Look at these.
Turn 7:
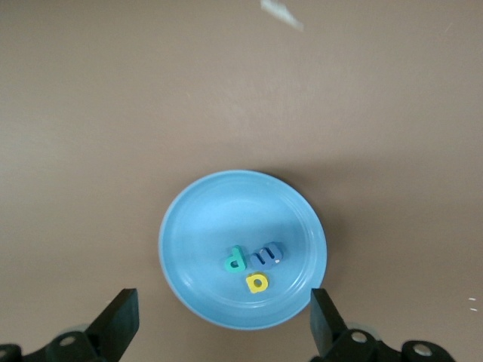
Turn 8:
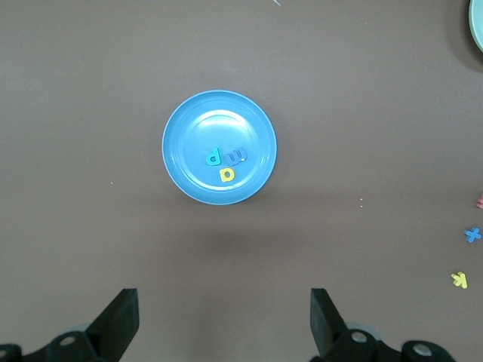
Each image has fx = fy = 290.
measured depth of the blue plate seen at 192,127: 51.1 centimetres.
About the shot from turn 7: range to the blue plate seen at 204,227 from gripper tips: 19.9 centimetres.
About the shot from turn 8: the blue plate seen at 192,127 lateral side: Left.
